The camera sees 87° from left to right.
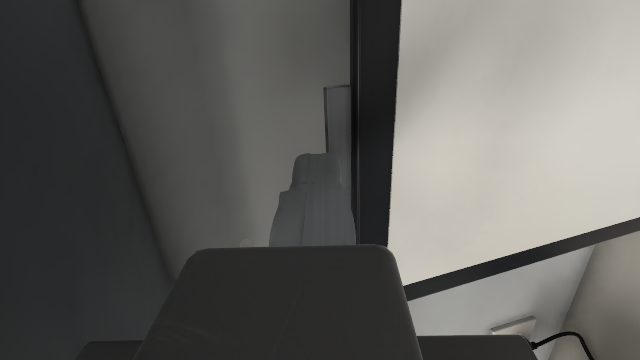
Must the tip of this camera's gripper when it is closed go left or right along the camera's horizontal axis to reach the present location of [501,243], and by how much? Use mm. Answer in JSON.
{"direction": "right", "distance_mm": 142}

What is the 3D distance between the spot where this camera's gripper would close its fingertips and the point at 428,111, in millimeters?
73

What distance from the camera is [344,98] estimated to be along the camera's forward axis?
0.579ft

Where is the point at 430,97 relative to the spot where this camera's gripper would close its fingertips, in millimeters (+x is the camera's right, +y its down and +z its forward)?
(62, -40, 16)

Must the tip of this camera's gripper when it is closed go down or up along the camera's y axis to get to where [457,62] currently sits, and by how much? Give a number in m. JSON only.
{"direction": "up", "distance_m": 0.057}

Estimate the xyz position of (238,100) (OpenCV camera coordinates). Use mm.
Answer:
(-66, -65, 274)

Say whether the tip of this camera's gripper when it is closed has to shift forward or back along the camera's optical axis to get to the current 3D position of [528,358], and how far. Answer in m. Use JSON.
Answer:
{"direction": "back", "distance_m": 0.113}

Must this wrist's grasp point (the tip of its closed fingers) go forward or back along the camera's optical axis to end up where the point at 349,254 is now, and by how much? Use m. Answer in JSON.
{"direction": "back", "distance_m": 0.120}

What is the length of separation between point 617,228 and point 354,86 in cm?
29.9

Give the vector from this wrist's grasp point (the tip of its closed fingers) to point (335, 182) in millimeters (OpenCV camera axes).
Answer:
(7, 7, -32)

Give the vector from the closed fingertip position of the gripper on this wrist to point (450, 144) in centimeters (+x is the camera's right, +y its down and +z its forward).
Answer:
(8.0, -1.6, 3.5)

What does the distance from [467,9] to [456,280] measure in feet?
0.63

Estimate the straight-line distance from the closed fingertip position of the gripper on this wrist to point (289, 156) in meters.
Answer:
0.14

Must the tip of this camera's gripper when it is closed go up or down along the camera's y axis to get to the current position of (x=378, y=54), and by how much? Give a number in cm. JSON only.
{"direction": "up", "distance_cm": 5.6}

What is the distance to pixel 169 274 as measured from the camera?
32.8 cm

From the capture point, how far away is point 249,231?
331 mm

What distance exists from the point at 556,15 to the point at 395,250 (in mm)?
166

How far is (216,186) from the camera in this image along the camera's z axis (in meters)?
0.30

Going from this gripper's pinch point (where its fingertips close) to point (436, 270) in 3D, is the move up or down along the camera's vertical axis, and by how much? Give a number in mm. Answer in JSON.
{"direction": "down", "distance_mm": 73}

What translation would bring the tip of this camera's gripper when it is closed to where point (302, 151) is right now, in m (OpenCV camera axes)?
(-0.015, -0.021, 0.141)
